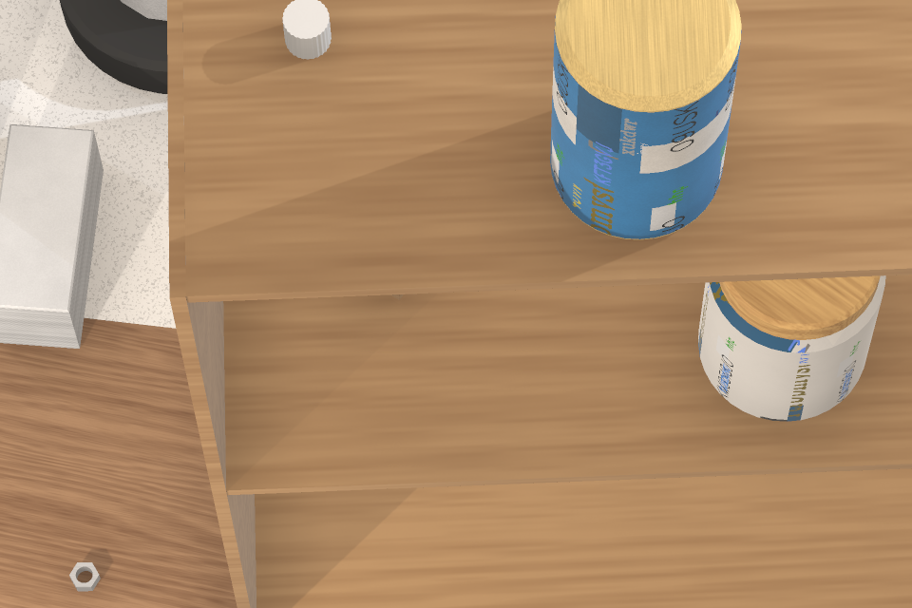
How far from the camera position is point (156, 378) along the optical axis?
1842 mm

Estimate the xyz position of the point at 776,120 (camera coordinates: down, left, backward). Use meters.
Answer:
(-0.071, -0.124, -1.397)

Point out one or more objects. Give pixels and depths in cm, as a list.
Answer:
- can [641, 110]: 126.9 cm
- cap [307, 28]: 139.4 cm

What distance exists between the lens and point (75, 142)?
1.836 m

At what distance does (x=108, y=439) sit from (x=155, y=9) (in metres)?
0.225

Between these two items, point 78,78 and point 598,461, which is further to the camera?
point 78,78

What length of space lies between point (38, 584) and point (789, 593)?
0.373 meters

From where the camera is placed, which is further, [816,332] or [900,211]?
[816,332]

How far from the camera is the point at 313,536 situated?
1.802 m

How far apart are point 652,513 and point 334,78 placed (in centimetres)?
46.6

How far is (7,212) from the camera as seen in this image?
1.821 m

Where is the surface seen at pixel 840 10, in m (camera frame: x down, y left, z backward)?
(-0.114, -0.150, -1.414)

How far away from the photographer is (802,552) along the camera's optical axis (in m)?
1.796

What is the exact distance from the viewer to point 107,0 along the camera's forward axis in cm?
188.4

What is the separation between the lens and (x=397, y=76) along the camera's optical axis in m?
1.406

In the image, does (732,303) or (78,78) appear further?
(78,78)

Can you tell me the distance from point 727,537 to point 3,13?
0.477m

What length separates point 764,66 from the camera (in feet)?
4.611
